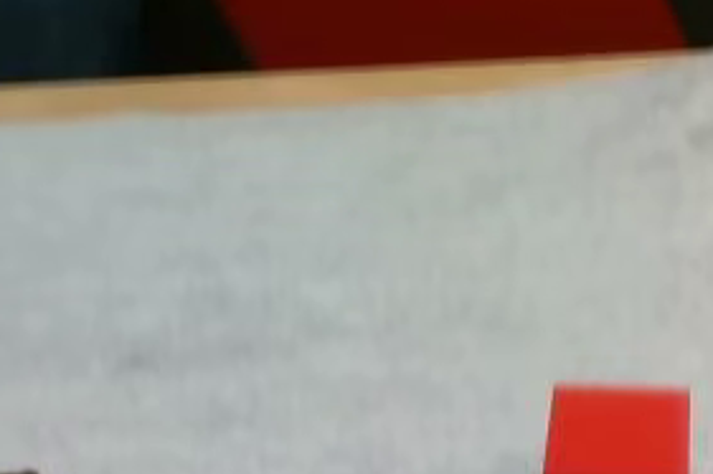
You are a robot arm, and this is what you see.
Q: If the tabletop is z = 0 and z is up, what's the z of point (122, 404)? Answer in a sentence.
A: Measured up from the tabletop, point (122, 404) is at 0.0 inches.
